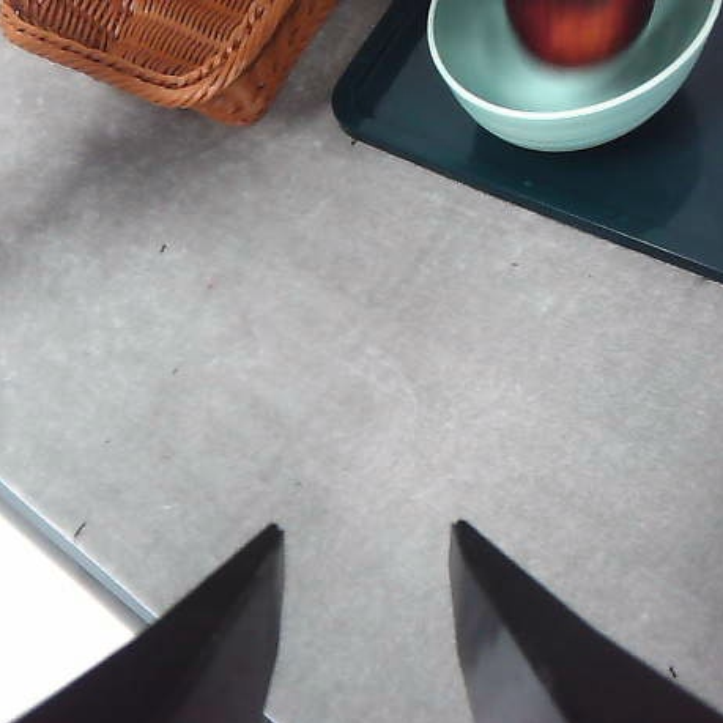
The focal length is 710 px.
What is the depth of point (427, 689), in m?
0.282
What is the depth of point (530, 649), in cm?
8.1
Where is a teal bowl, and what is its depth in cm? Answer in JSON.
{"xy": [520, 117], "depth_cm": 28.7}
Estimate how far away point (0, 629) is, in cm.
35.2
